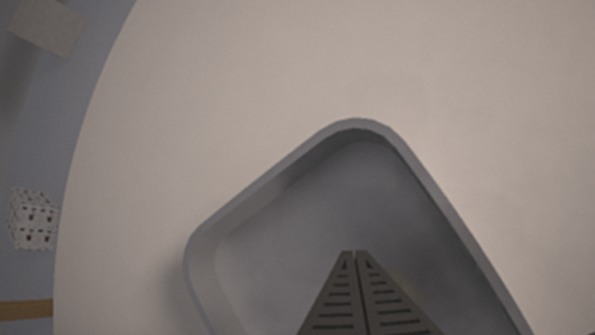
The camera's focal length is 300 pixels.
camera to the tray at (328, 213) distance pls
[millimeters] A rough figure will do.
195
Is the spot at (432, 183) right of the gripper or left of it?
right
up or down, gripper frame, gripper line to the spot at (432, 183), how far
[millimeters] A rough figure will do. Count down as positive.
-16
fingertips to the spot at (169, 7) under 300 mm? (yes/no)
No
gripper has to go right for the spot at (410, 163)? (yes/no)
Yes
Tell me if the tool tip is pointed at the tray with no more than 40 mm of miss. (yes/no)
Yes
